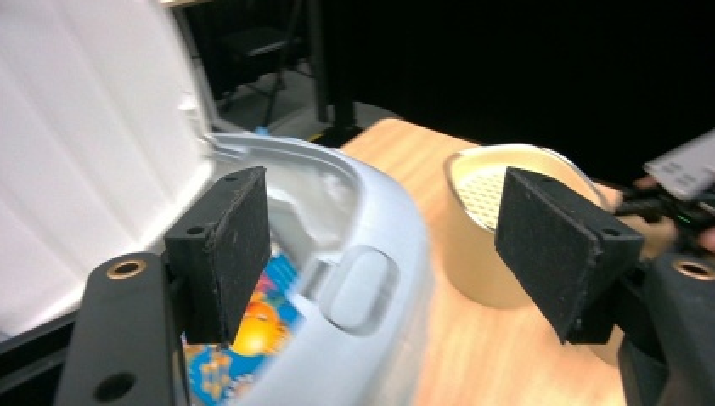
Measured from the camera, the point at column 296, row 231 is 27.0 centimeters away.
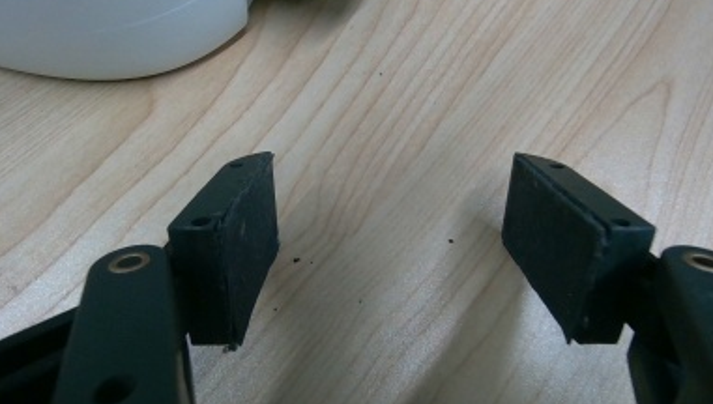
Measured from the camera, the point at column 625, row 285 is 6.8 centimeters away.
